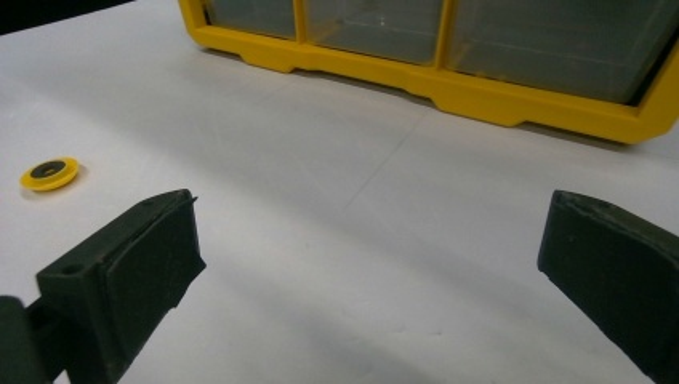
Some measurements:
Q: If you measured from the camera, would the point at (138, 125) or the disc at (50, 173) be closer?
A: the disc at (50, 173)
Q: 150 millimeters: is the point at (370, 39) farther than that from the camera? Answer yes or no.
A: yes
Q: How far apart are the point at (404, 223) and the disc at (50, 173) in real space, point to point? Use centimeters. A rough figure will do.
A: 20 centimeters
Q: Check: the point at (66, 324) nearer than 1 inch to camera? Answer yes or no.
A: no
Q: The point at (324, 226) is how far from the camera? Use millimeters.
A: 175 millimeters
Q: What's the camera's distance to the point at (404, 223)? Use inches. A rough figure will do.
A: 7 inches
